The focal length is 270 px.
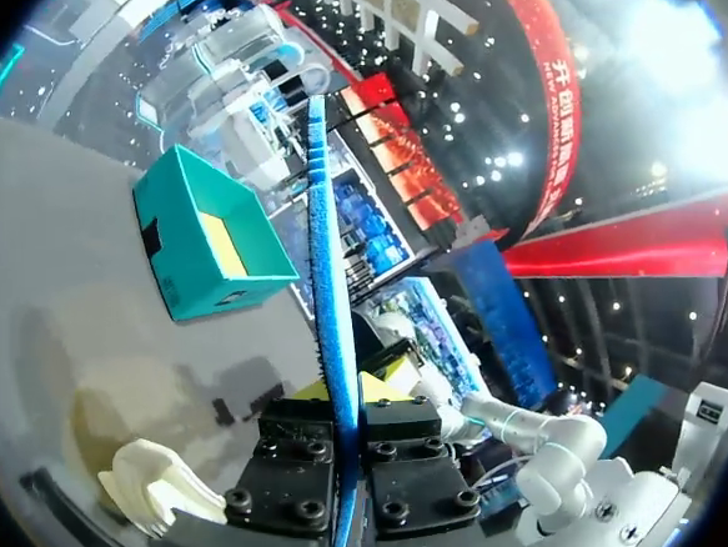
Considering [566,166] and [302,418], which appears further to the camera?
[566,166]

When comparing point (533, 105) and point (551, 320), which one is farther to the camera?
point (551, 320)

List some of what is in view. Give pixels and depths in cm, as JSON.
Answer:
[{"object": "insole", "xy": [325, 292], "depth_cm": 7.5}]

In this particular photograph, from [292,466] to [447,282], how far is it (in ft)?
8.92

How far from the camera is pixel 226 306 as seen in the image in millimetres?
499

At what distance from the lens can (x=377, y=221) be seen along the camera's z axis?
6.31 meters

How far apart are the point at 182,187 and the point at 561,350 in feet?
23.25

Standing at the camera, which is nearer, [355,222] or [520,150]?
[520,150]

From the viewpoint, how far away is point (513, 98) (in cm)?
346.6

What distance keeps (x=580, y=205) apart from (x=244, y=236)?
5282 mm

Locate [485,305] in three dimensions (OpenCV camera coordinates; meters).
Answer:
(1.148, 0.299, 2.313)

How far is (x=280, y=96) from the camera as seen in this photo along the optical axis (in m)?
4.68

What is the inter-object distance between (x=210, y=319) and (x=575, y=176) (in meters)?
5.34

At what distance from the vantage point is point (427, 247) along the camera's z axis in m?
6.29

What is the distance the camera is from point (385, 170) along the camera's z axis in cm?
628.0

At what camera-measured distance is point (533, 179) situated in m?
4.11

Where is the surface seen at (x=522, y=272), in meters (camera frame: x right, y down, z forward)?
(3.166, -0.024, 4.610)

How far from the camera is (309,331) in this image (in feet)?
3.14
